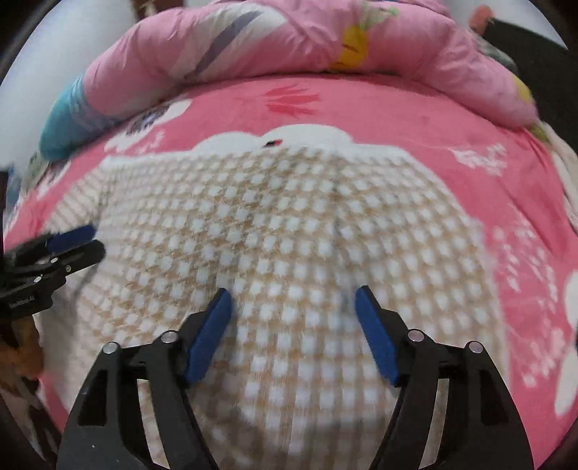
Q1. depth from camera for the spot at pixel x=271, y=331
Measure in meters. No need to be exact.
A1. 0.10

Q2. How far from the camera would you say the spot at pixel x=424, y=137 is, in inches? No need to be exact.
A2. 9

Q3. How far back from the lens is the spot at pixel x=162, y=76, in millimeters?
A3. 369

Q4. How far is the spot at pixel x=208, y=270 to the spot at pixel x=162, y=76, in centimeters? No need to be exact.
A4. 57

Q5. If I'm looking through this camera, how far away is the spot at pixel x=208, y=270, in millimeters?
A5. 119

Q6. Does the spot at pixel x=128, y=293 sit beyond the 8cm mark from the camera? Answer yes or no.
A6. yes

